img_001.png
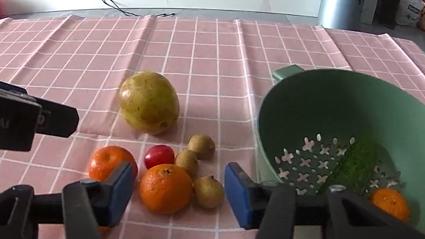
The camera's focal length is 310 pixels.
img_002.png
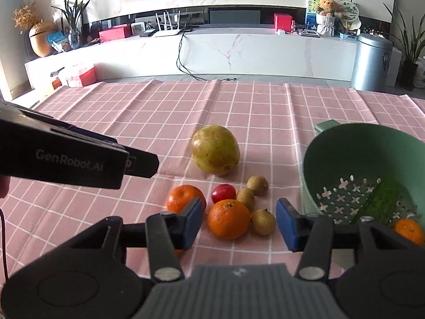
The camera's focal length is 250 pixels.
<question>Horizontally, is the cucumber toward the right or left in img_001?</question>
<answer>right</answer>
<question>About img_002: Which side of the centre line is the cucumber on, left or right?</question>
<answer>right</answer>
